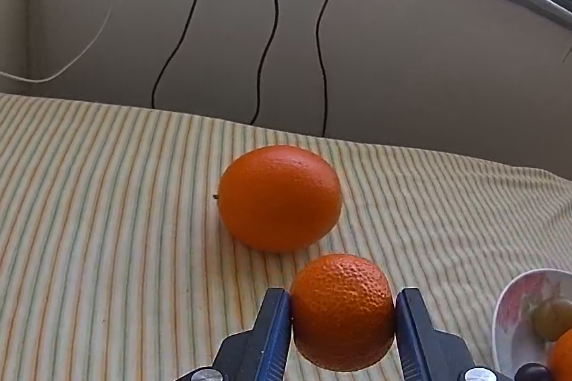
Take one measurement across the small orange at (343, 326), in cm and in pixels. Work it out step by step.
Real size: about 3.4 cm
Edges: (338, 253), (347, 372)
Size in pixels = sqrt((347 - 338)^2 + (372 - 253)^2) = 119 px
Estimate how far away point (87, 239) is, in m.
0.21
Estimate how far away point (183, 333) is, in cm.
19.3
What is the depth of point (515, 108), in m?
0.60
